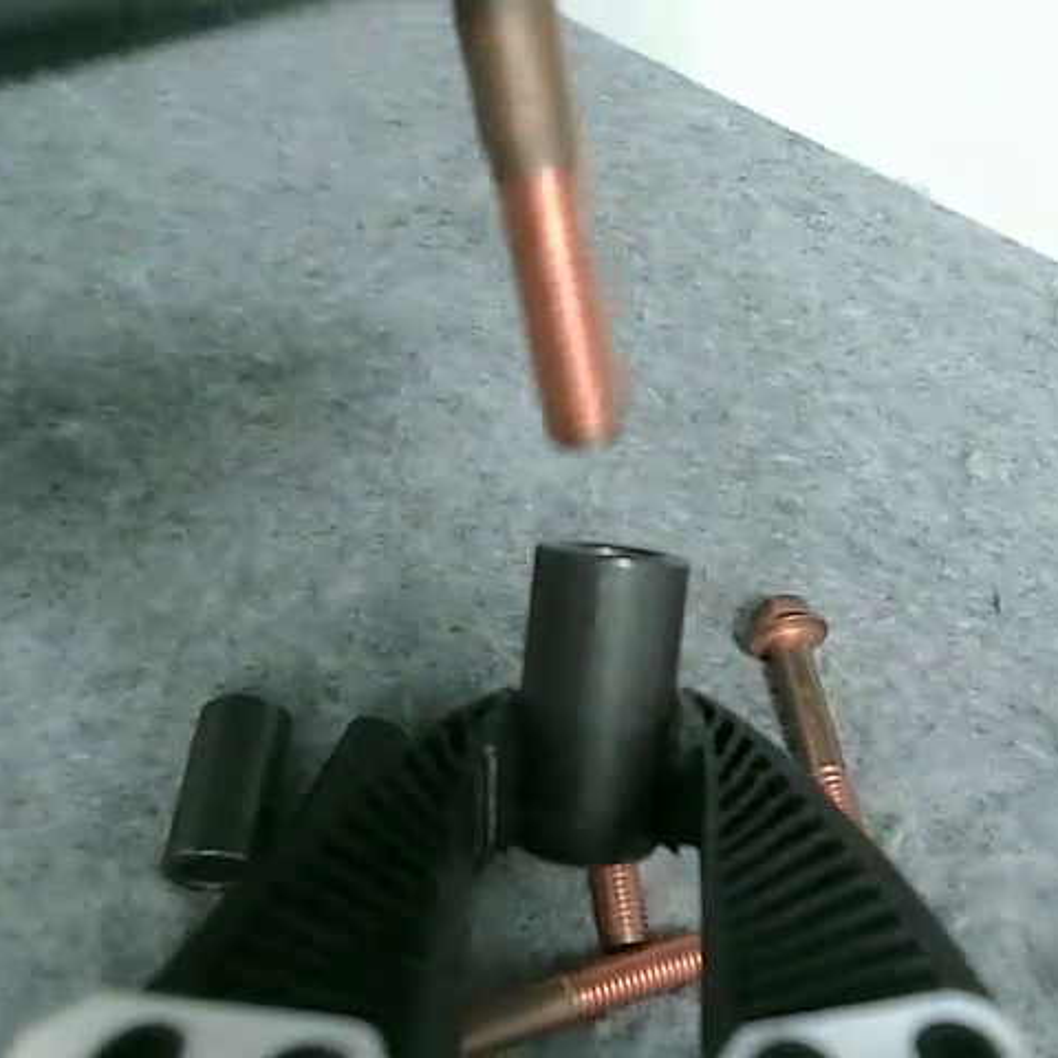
length estimate for the upright sleeve seen at (x=607, y=664): 39 millimeters.
the upright sleeve seen at (x=607, y=664) z-depth: 122 millimeters.
breadth of the upright sleeve seen at (x=607, y=664): 20 millimeters.
